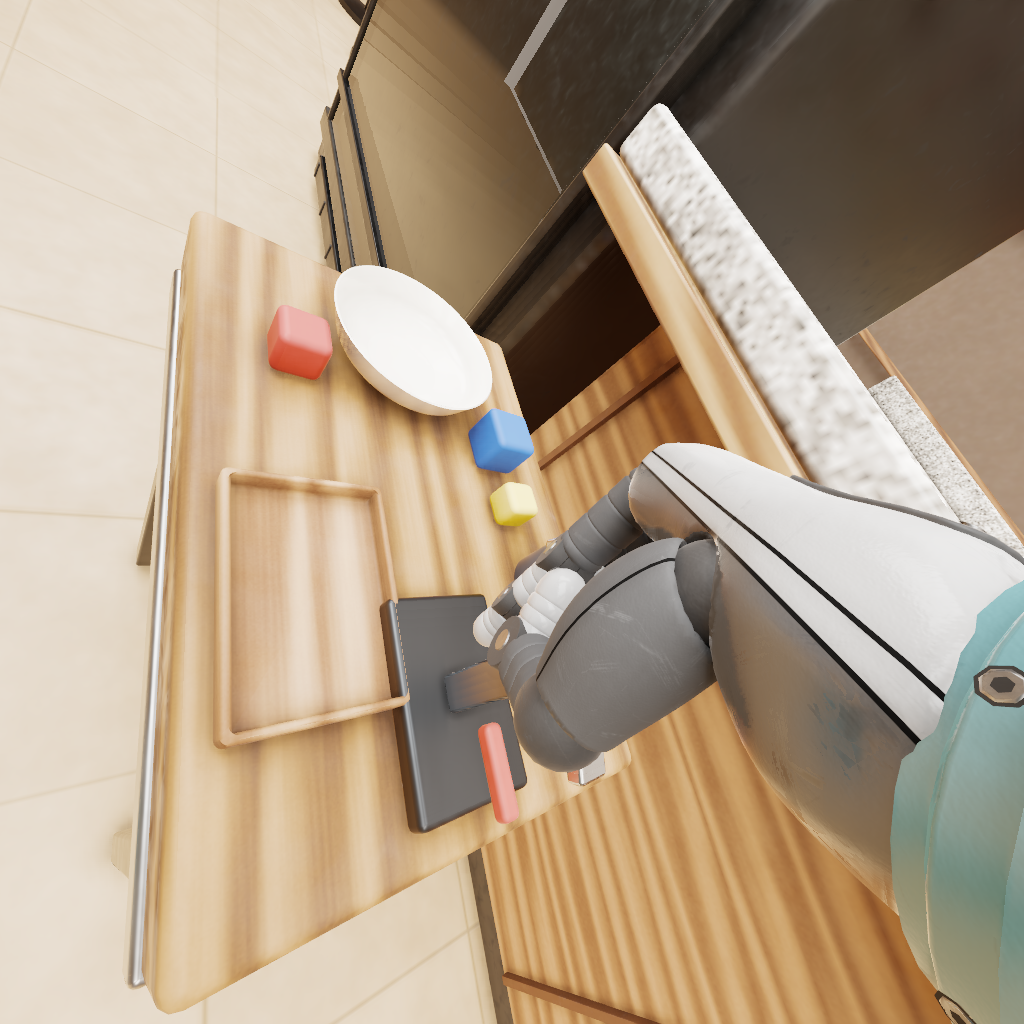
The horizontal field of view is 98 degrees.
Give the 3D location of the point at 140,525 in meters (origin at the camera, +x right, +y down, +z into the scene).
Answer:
(-0.807, 0.029, 0.958)

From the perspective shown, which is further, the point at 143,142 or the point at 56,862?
the point at 143,142

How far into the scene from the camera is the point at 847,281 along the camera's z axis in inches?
39.24

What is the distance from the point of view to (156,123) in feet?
4.950

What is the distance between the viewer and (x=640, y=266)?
58.9cm

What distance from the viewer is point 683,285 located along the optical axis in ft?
1.775

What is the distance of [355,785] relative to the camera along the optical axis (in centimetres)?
29.0

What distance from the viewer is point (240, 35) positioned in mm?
2097

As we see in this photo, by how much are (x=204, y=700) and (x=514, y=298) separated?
86.5 centimetres

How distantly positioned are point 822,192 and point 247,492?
101.9cm

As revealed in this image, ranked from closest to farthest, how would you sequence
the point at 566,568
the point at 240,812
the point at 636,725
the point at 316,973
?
the point at 636,725
the point at 566,568
the point at 240,812
the point at 316,973

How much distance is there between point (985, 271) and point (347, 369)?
4.911 metres

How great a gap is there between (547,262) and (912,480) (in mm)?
697

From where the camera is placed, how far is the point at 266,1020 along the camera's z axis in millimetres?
753

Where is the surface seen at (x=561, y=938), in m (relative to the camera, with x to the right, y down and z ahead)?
(0.096, 0.825, 0.853)

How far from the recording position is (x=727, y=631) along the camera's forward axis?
68mm

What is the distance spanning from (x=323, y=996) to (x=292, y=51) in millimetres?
3776

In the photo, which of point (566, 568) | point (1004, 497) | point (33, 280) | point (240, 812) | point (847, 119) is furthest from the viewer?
point (1004, 497)

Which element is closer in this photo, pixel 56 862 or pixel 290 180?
pixel 56 862

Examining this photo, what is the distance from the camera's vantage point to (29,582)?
809mm

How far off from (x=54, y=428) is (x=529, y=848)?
1.345m

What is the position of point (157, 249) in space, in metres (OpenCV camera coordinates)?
(-1.038, -0.769, 1.291)

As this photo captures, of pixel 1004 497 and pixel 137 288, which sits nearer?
pixel 137 288
